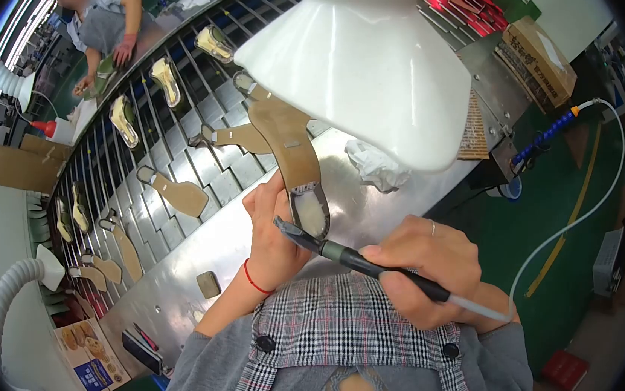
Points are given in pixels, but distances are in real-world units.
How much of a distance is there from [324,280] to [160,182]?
50.0cm

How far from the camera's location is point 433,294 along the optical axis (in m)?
0.127

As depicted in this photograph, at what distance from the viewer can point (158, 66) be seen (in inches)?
20.08

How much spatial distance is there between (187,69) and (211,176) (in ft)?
2.359

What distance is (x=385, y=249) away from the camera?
0.472ft

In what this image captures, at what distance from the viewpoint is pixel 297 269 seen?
0.245m

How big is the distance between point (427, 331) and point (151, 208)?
2.198 feet

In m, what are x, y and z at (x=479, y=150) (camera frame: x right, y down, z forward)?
(0.364, -0.100, 0.401)

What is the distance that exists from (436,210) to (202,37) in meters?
0.971

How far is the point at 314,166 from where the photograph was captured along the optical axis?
22.4cm

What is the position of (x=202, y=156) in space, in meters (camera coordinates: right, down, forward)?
(-0.272, -0.096, 0.522)

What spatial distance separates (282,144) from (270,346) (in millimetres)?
200

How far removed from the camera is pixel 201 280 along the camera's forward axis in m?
0.432

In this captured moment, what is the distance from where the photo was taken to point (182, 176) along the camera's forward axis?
523mm

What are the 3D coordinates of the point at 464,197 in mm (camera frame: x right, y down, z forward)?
(533, 3, 686)

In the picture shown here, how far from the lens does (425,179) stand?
0.420m

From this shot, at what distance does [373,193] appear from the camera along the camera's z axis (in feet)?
1.395

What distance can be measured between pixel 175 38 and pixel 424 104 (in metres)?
0.977
